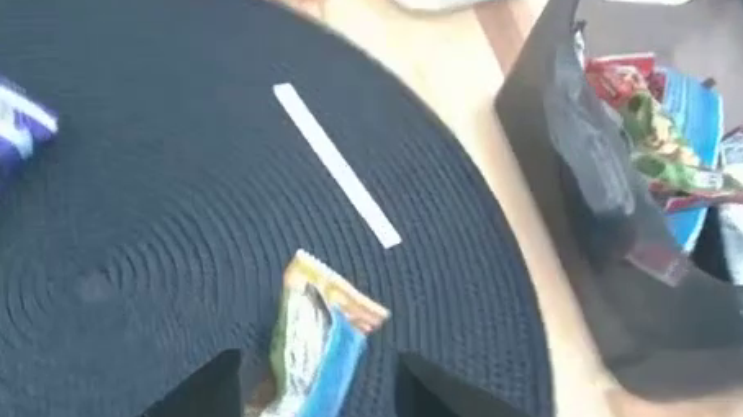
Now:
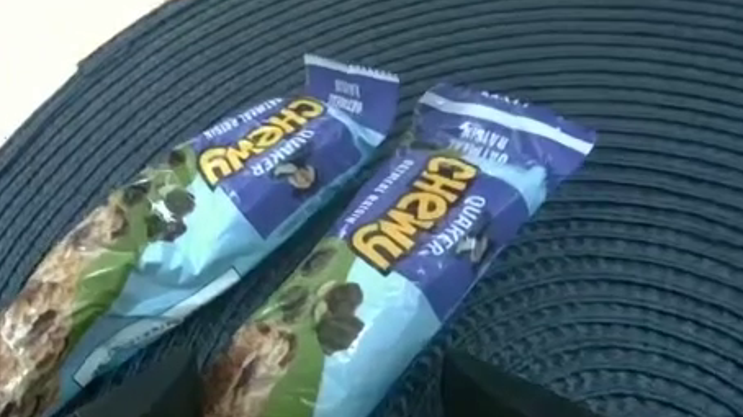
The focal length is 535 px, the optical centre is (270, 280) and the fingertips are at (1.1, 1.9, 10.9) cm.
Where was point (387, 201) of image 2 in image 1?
out of view
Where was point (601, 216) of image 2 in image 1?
[64, 170]
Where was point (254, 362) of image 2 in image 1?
out of view
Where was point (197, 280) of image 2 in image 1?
out of view
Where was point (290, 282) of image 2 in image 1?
out of view
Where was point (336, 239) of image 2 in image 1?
out of view
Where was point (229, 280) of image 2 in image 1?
out of view
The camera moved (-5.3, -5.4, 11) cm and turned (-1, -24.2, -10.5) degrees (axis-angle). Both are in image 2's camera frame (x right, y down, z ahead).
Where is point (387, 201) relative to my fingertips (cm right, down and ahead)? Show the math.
Match in image 1: out of view, so can't triangulate
Estimated depth ≈ 11.3 cm
Right of the camera = (x - centre x) × depth / focal length = (387 - 270) × 11.3 / 535 = 2.5 cm
Down from the camera = (y - centre y) × depth / focal length = (201 - 280) × 11.3 / 535 = -1.7 cm
Offset = (right, down, depth) - fingertips = (2.5, -1.7, 11.3) - (1.1, 1.9, 10.9) = (1.4, -3.6, 0.4) cm
Would the fingertips close on that exact spot? no
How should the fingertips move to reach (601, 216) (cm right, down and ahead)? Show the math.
Match in image 1: (64, 170)
Lens distortion: small
Corrected for the turn = (64, 170) rotated by (1, 24.2, 10.5) degrees = (321, 153)
Disparity in x = 321 - 601 = -280 px
Pixels from centre = 321 - 270 = 51 px
Depth = (focal length × move right - pixels from centre × move ahead) / disparity = (535 × (-5.3) - 51 × 11) / (-280) = (-2835.5 - 561) / (-280) = -3396.5 / (-280) = 12.1 cm
Right of the camera = (x - centre x) × depth / focal length = (601 - 270) × 12.1 / 535 = 7.5 cm
Down from the camera = (y - centre y) × depth / focal length = (216 - 280) × 12.1 / 535 = -1.4 cm
Offset = (right, down, depth) - fingertips = (7.5, -1.4, 12.1) - (1.1, 1.9, 10.9) = (6.4, -3.3, 1.2) cm
Would the fingertips close on that exact spot? no
